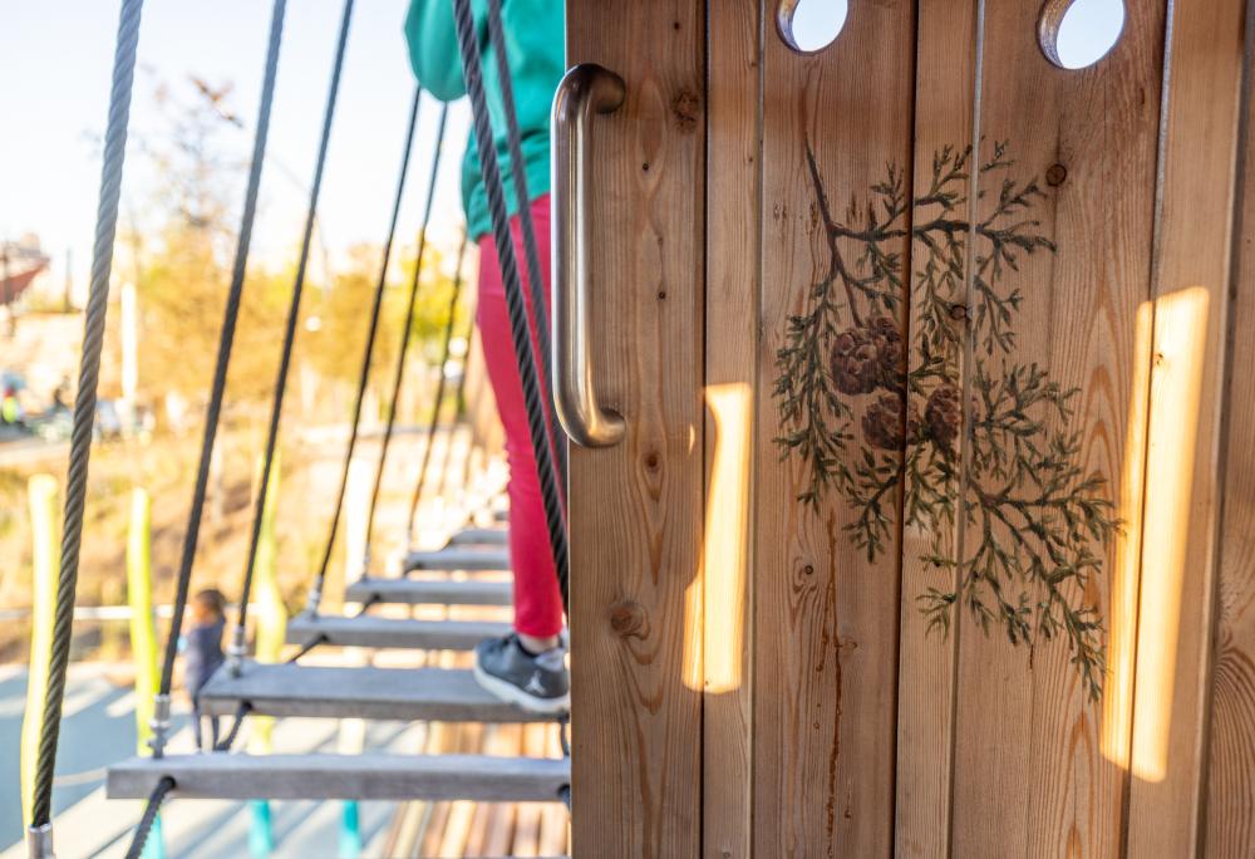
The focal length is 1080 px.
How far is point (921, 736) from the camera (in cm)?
122.4
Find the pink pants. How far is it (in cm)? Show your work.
Position in the image: (520, 440)
Edges: (512, 217), (539, 636)
Apparent size = √((539 - 512)² + (636 - 217)²) = 420 px
Real size ≈ 67.0 cm
Depth = focal length × real size / apparent size = 1080 × 67.0 / 420 = 172.3 cm
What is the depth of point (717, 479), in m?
1.237
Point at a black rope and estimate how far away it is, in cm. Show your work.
Position in the image: (367, 356)
Edges: (314, 608), (419, 92)
Apparent size = √((419 - 314)² + (608 - 92)²) = 527 px
Real size ≈ 115.9 cm
Depth = focal length × real size / apparent size = 1080 × 115.9 / 527 = 237.5 cm
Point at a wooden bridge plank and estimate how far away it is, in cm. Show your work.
Position in the image: (343, 779)
Edges: (109, 775), (569, 779)
Apparent size = √((569 - 109)² + (779 - 775)²) = 460 px
Real size ≈ 70.5 cm
Depth = focal length × real size / apparent size = 1080 × 70.5 / 460 = 165.5 cm
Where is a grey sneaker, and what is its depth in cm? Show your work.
Position in the image: (523, 675)
Edges: (475, 652), (570, 697)
Apparent size = √((570 - 475)² + (697 - 652)²) = 105 px
Real size ≈ 17.2 cm
Depth = focal length × real size / apparent size = 1080 × 17.2 / 105 = 176.9 cm
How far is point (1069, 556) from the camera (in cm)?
117.6
